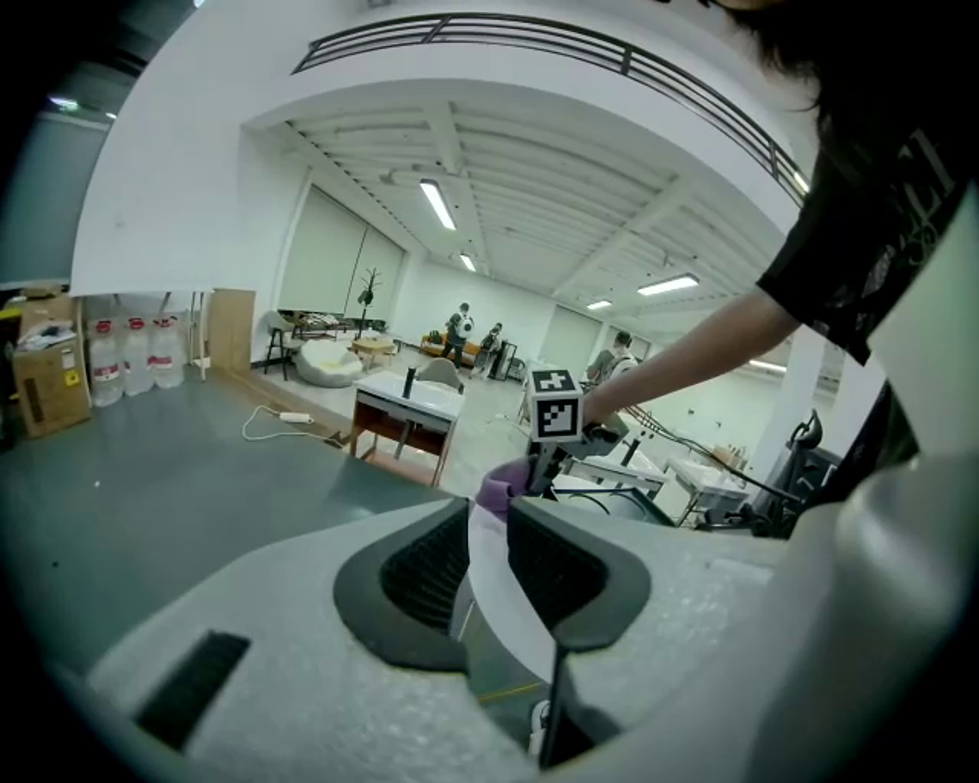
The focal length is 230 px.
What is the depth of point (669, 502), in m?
2.073
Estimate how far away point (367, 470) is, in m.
1.204
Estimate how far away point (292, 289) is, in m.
2.577
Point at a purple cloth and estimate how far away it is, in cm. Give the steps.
Position in the image: (505, 482)
Opposite edges: (487, 510), (524, 458)
Apparent size = √((524 - 487)² + (510 - 458)²) = 64 px
Actual size ≈ 10.2 cm
Depth = focal length · actual size / apparent size = 230 · 10.2 / 64 = 36.7 cm
